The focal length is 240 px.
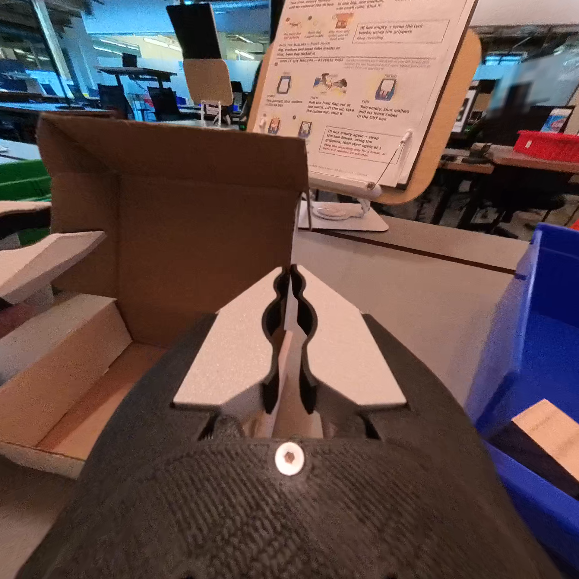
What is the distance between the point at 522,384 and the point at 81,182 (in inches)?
15.26

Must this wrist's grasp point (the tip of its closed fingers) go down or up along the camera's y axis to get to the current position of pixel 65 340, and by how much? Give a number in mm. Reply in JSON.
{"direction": "down", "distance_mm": 51}

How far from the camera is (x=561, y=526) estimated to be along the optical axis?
11.1 centimetres

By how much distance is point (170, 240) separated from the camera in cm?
19.1

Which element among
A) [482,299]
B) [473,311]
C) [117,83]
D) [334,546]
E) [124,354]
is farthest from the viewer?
[117,83]

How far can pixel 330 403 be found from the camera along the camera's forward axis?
0.224 ft

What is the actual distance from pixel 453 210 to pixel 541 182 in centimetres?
174.5

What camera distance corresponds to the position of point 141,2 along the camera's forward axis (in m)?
4.935

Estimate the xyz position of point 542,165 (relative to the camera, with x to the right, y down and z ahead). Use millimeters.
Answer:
(1223, -602, 1175)

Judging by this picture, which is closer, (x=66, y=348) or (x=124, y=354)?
(x=66, y=348)

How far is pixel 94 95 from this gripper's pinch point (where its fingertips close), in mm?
7413

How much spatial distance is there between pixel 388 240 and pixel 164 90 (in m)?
4.885

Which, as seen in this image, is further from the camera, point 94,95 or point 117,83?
point 94,95

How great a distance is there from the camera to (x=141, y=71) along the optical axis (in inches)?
155.82

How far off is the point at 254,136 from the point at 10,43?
8013 mm

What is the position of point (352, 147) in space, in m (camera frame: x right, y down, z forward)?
(0.100, -0.226, 0.385)

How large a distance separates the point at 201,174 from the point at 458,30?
420 mm

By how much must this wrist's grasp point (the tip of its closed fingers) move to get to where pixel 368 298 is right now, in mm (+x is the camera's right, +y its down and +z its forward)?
(103, 26, 163)

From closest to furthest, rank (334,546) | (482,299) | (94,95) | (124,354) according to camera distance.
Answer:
(334,546), (124,354), (482,299), (94,95)

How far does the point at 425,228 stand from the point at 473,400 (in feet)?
1.430

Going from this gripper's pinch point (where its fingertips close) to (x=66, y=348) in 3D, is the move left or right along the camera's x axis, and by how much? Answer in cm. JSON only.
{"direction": "left", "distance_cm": 16.1}

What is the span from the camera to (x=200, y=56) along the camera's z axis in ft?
5.061

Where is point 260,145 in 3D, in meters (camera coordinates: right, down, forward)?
(-0.017, -0.083, 0.140)

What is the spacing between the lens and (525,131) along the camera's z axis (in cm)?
141.6

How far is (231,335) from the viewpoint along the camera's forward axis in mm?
84

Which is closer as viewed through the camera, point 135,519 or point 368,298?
point 135,519

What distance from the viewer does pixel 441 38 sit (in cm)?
33.2
